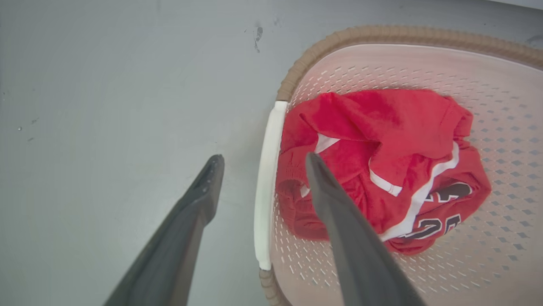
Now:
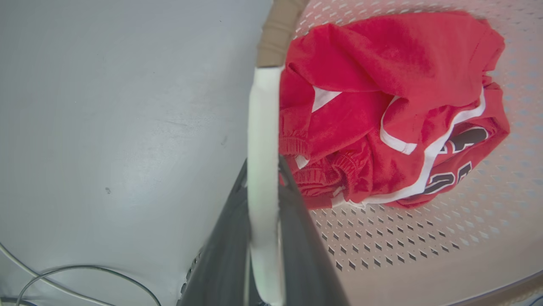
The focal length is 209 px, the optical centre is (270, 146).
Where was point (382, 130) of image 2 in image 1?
moved
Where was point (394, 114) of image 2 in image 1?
moved
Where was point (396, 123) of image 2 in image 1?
moved
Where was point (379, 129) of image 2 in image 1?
moved
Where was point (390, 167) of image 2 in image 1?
moved
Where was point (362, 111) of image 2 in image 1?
moved
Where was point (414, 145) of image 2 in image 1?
moved
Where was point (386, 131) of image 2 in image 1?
moved
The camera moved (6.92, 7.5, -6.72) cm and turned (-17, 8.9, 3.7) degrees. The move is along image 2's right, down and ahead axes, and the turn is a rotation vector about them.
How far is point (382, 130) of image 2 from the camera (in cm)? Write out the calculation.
Match in image 1: it moved, so can't triangulate
Depth by eye: about 18.7 cm
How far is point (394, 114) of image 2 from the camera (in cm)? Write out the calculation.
Match in image 1: it moved, so can't triangulate
Depth by eye: about 17.8 cm
